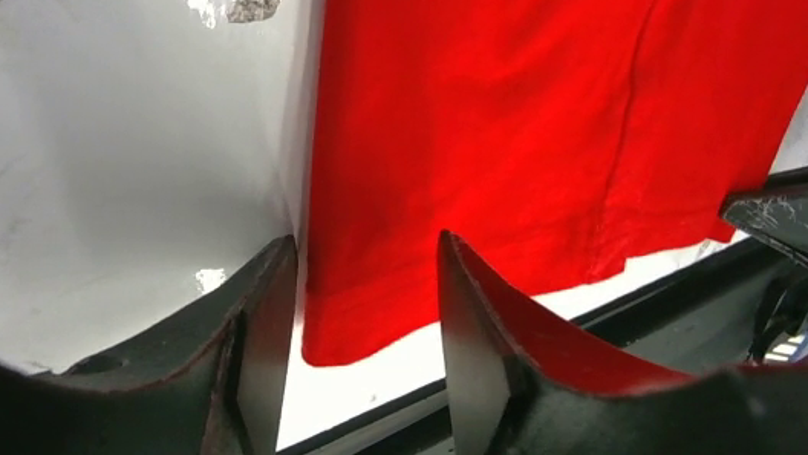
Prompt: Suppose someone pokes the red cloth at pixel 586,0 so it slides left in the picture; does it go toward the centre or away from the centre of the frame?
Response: toward the centre

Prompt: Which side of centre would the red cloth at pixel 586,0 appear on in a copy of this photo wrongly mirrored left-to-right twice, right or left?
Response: right

